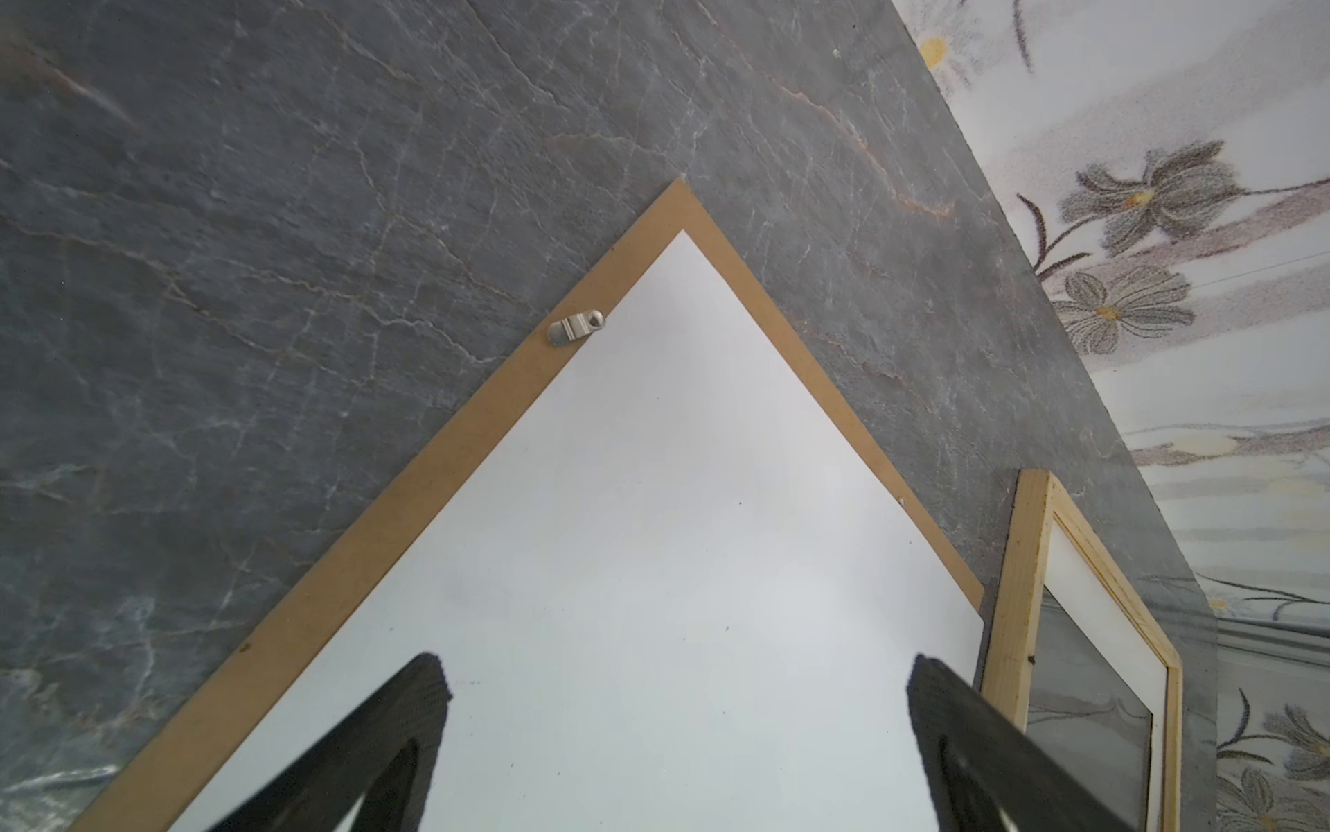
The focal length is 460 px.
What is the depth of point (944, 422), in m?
0.303
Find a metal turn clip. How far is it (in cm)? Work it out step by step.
Pixel: (579, 324)
Edges: (548, 337), (603, 316)
Span in the image = sqrt((603 - 548)^2 + (337 - 316)^2) = 59 px
True span ≈ 2.2 cm
Distance from the camera = focal length * true span / span in the image = 460 * 2.2 / 59 = 17.2 cm
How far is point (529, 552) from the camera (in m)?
0.152
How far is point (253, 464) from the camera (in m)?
0.119
